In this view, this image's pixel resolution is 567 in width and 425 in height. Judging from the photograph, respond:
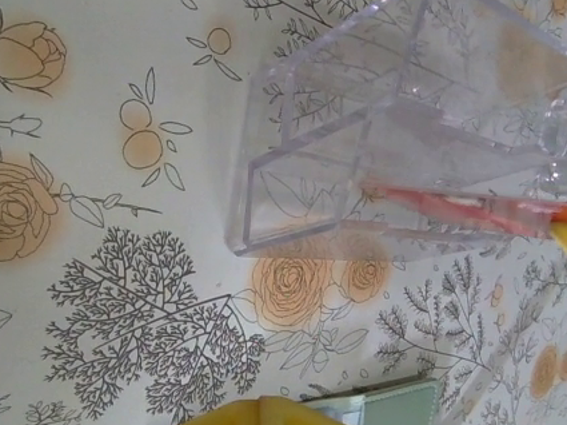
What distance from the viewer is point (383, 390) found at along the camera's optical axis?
23.8 centimetres

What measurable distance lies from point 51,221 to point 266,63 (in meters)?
0.087

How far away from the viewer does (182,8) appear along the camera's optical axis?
154 mm

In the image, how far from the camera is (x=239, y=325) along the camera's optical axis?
0.607ft

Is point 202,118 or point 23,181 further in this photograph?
point 202,118

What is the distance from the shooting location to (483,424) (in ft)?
1.056

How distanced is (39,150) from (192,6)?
63 millimetres

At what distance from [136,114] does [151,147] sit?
1.1 centimetres

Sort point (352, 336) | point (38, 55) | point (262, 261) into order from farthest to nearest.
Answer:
point (352, 336)
point (262, 261)
point (38, 55)

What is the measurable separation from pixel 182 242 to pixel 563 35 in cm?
26.3

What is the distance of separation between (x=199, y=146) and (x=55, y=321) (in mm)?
68

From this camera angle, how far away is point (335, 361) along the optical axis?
0.729 feet

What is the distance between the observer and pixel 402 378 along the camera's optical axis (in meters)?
0.257

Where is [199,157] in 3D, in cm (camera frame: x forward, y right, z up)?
(16.5, -2.7, 1.7)

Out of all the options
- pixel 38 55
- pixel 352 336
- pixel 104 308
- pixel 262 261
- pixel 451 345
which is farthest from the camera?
pixel 451 345

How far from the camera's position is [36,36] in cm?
12.9

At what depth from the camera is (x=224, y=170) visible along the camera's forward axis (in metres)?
0.171

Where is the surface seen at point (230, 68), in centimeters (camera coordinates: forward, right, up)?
(16.7, -1.7, 4.6)

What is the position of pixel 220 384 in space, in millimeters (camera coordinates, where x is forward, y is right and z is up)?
(183, -23, -62)

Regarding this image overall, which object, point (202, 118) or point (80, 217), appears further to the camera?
point (202, 118)

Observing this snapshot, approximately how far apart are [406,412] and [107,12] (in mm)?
214

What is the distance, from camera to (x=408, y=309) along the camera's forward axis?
0.824 feet

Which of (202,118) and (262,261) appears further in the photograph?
(262,261)
